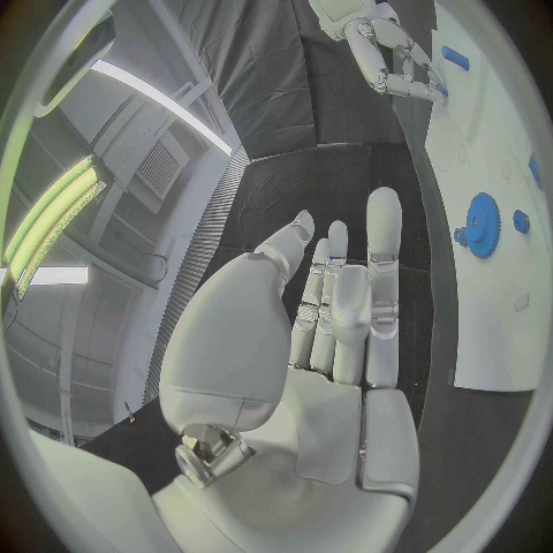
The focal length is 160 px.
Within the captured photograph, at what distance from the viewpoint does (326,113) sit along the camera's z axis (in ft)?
2.74

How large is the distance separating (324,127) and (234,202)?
0.84 metres

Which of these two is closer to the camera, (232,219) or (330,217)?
(330,217)

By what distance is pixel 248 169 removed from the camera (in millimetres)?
1286

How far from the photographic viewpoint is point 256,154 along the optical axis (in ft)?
3.99

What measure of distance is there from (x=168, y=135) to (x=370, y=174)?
2076mm

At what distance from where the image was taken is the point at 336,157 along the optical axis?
927 millimetres

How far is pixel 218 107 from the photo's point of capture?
1.68 meters

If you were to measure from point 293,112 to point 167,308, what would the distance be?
1.65m

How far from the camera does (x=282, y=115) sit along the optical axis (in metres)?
0.89

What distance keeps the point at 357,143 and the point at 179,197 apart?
1824 millimetres

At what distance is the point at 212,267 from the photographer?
3.510ft

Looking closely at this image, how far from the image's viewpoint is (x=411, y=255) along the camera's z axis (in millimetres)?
609

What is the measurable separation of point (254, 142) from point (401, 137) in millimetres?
1153

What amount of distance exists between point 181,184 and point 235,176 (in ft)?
2.41

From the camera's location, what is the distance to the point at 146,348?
1109 millimetres

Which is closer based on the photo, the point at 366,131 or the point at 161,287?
the point at 366,131

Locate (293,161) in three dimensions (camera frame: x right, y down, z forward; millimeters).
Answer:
(108, -714, 1075)

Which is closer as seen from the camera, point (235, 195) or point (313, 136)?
point (313, 136)

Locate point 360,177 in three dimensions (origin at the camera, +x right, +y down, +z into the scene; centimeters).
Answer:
(49.3, -48.9, 80.9)

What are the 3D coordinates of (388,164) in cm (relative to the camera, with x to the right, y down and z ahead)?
(71.2, -59.3, 77.0)
